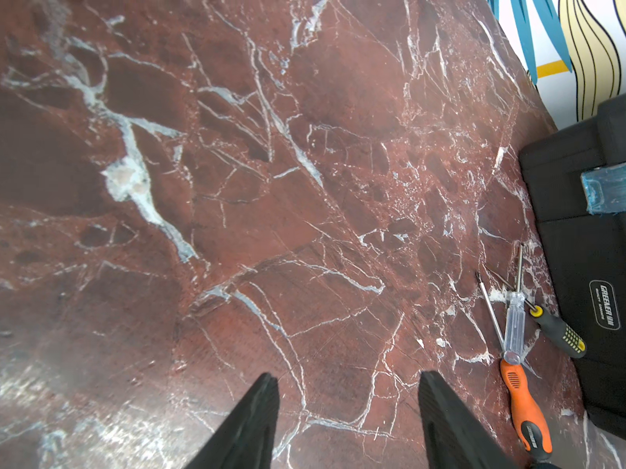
Which side edge of the image, right or left, would the orange screwdriver at [530, 424] reach if pushed sideways along the longest route out?
left

If this photo were rotated 90 degrees clockwise, would the black-yellow screwdriver at [561, 334] end up nearer the top or bottom?
bottom

